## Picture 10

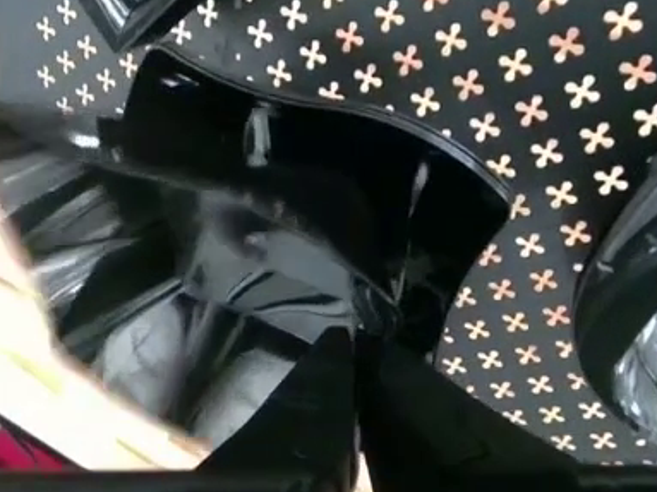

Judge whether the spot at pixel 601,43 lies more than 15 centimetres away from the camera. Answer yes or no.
no
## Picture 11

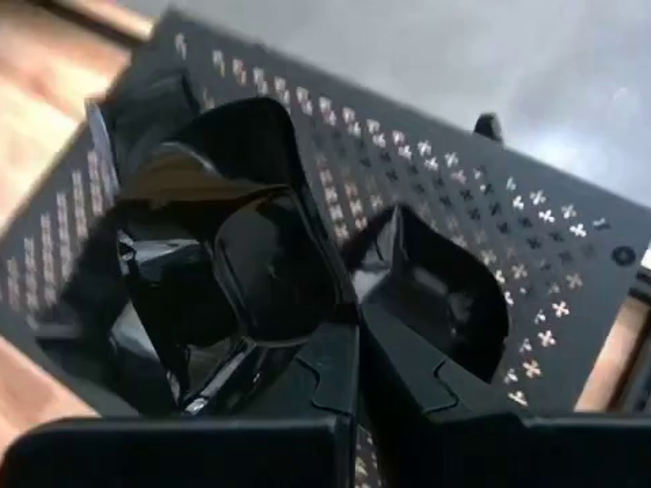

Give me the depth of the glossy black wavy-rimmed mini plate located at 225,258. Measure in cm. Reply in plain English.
Depth: 13.1 centimetres.
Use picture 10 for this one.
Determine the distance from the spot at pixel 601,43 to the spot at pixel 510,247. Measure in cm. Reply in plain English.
5.4 centimetres or so.
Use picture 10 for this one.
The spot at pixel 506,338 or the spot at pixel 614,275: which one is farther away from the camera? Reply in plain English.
The spot at pixel 506,338 sits farther back.
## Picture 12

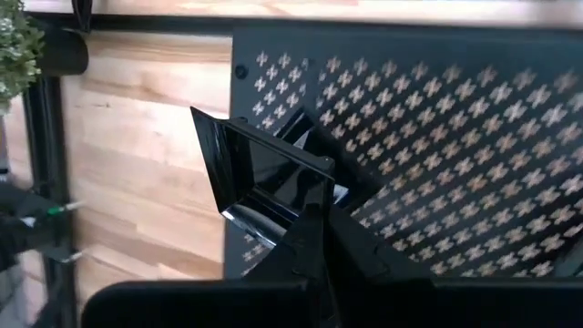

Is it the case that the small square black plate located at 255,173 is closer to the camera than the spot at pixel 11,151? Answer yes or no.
yes
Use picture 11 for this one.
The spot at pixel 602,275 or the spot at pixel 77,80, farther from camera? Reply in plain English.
The spot at pixel 77,80, by depth.
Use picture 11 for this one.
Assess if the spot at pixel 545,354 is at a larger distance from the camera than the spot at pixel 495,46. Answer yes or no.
no
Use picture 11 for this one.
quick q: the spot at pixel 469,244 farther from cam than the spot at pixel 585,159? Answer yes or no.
no
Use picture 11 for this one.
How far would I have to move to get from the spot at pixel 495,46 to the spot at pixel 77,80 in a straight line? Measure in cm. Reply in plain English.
Approximately 128.3 centimetres.
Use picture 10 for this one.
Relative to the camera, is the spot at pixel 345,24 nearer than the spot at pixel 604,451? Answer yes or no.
yes
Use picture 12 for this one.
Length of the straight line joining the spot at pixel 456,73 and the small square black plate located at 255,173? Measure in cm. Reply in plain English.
The distance is about 11.5 centimetres.
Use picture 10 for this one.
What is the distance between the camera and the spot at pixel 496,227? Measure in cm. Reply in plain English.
Maybe 14.7 centimetres.
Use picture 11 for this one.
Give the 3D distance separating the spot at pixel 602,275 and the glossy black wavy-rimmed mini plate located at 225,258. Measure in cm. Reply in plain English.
Looks like 18.2 centimetres.
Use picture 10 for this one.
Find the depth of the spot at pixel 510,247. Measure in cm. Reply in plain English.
The depth is 15.1 centimetres.
